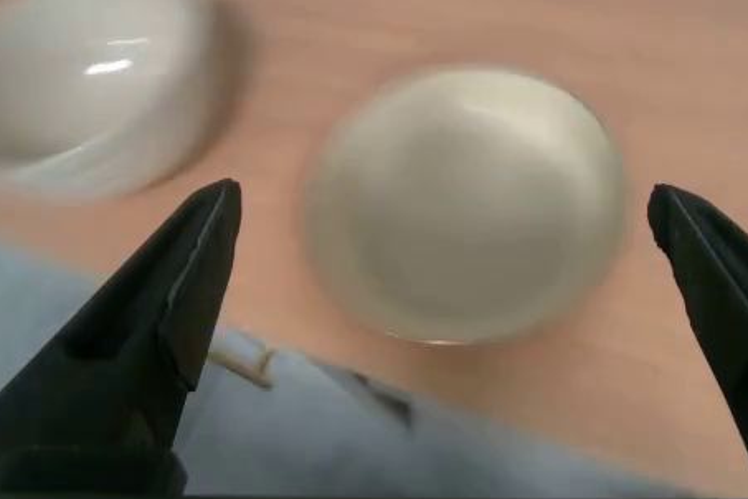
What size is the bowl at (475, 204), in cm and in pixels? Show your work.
True size ≈ 14.7 cm
Opposite edges: (304, 204), (623, 204)
Size in the image = 623 - 304 = 319 px
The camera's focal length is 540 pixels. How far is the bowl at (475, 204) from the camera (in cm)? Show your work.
Depth = focal length × true size / size in the image = 540 × 14.7 / 319 = 24.9 cm
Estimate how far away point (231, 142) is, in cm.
30.1
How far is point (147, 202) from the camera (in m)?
0.288
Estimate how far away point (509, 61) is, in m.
0.295
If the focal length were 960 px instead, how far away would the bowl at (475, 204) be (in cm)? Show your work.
Depth = focal length × true size / size in the image = 960 × 14.7 / 319 = 44.2 cm
